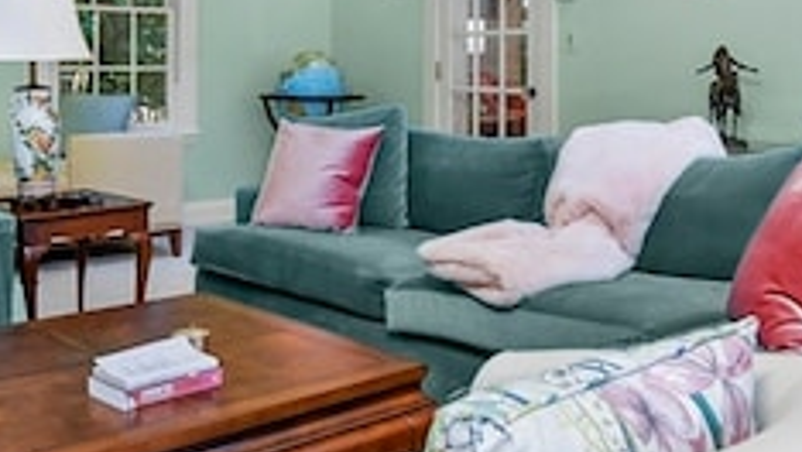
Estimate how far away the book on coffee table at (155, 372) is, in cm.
215.0
